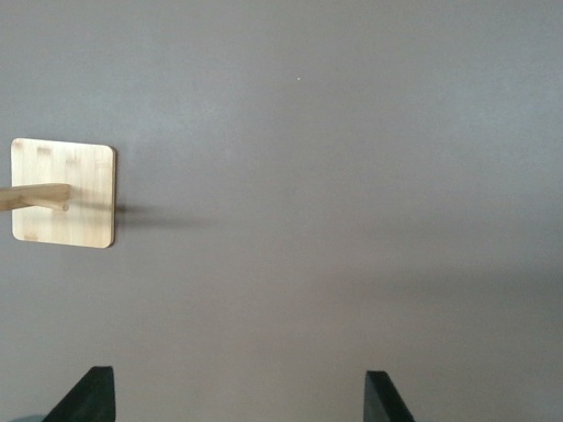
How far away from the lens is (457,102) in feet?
2.101

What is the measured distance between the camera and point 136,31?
24.87 inches

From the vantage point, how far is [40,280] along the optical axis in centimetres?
67.3

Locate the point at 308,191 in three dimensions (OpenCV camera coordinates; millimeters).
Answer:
(41, -30, 655)

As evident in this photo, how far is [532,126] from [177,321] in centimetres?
62.2

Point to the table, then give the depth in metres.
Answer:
(239, 405), 0.693 metres

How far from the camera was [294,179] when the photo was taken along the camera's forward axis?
653mm

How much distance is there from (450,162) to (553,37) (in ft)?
0.728

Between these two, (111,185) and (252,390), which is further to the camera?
(252,390)

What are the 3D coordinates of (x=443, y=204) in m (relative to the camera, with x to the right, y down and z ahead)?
(0.247, -0.009, 0.656)

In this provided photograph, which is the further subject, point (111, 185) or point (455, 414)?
point (455, 414)

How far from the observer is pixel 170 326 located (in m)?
0.680

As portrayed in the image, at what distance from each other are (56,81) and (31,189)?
18.8cm

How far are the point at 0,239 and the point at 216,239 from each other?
1.159 feet

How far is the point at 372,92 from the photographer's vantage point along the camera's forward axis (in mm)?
639

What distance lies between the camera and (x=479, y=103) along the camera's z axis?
64.0 centimetres

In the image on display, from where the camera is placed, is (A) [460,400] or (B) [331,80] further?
(A) [460,400]

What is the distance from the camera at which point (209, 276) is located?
2.199 ft
